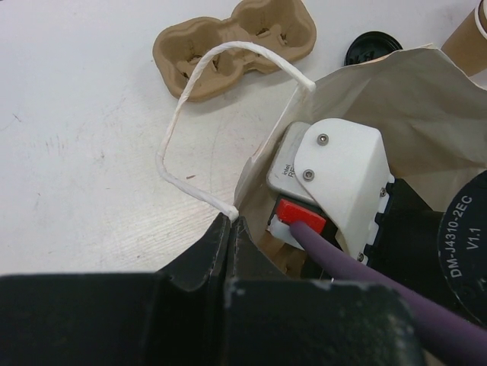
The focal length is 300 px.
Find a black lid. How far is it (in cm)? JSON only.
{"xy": [373, 45], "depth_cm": 43.8}
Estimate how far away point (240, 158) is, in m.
0.417
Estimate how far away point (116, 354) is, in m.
0.028
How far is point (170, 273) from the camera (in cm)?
7.7
